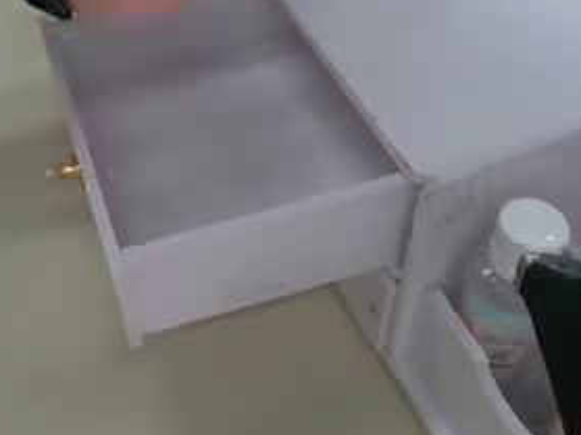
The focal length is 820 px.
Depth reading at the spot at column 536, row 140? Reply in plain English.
Close to 291 millimeters.
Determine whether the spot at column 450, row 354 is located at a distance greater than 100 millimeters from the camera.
yes
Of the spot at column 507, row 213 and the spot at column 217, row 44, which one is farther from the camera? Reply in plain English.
The spot at column 217, row 44 is deeper.
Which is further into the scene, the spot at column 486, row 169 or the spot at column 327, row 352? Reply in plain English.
I'd go with the spot at column 327, row 352.
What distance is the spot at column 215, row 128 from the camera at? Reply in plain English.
358 millimeters, roughly.
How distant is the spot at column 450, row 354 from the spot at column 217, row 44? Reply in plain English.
Somewhere around 175 millimeters.
